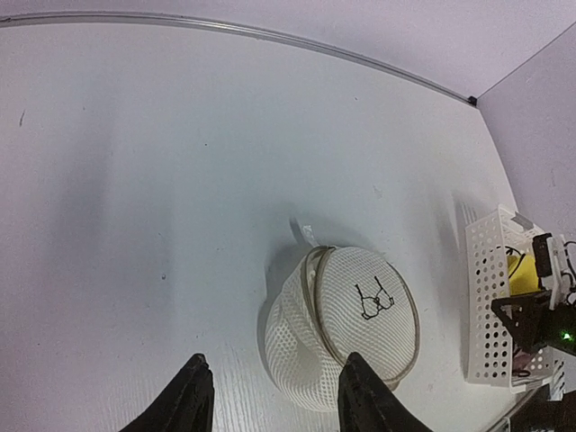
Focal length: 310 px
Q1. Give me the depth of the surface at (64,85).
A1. 30 cm, roughly.

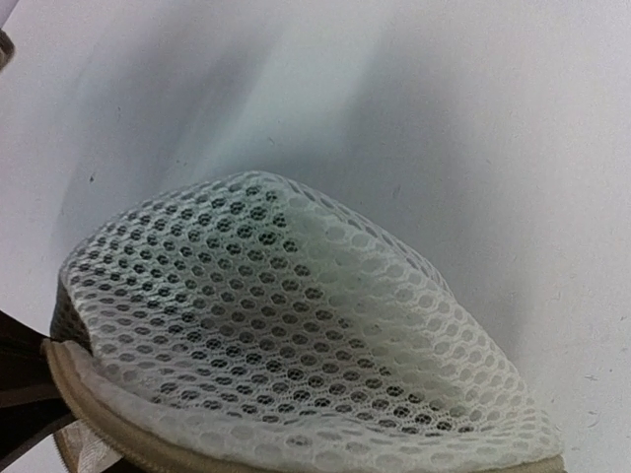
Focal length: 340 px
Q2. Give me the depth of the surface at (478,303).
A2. 12 cm, roughly.

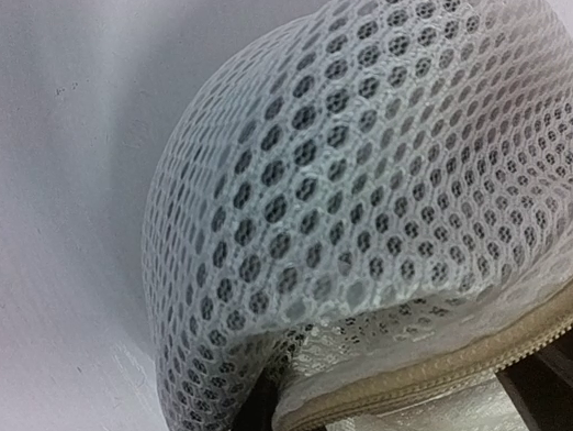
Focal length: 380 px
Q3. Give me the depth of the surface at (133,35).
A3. 9 cm, roughly.

